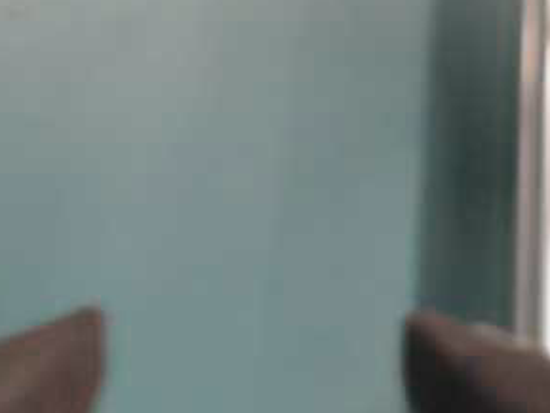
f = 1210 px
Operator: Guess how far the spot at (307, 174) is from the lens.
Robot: around 29.2 centimeters
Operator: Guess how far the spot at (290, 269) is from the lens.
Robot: around 28.0 centimeters
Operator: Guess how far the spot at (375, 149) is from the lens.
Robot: around 29.6 centimeters
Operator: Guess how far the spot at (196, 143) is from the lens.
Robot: around 29.2 centimeters
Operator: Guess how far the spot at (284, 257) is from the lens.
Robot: around 28.2 centimeters
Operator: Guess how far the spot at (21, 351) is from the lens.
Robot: around 12.5 centimeters
